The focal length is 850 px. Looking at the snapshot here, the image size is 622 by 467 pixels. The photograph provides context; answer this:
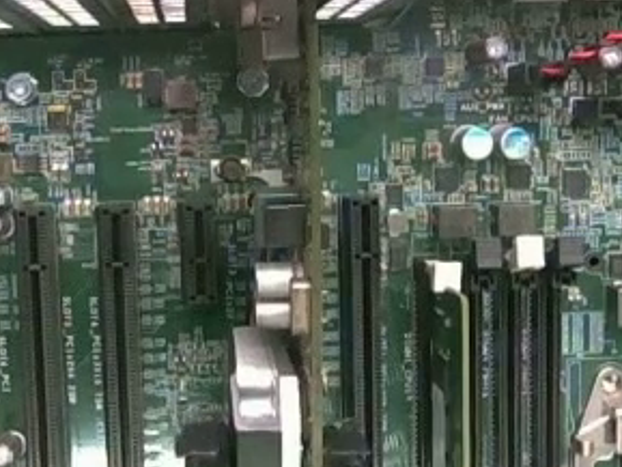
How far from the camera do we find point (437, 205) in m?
0.223

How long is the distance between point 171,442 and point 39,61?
0.104 meters

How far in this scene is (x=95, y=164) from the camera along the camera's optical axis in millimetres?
211

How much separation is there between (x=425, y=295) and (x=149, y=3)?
10.2 centimetres

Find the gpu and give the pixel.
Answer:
(267, 442)

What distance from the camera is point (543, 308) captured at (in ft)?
0.747

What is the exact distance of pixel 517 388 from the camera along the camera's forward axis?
0.759 feet

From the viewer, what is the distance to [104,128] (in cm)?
21.0

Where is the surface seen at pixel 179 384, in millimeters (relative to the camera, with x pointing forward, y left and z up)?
(220, 34, -39)

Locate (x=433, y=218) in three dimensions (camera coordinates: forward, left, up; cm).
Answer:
(22.4, -3.1, 0.4)

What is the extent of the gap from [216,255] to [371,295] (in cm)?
4.1

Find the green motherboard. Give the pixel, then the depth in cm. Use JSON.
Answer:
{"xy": [153, 138], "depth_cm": 21.2}

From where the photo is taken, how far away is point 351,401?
22.5cm

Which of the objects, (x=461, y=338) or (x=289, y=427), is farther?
(x=461, y=338)

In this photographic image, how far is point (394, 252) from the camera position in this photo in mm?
223

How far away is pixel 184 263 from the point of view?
21.3 centimetres

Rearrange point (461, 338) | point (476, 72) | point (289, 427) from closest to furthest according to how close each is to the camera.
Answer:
point (289, 427), point (461, 338), point (476, 72)

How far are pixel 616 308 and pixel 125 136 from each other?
0.442 ft

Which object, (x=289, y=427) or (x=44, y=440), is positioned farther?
(x=44, y=440)
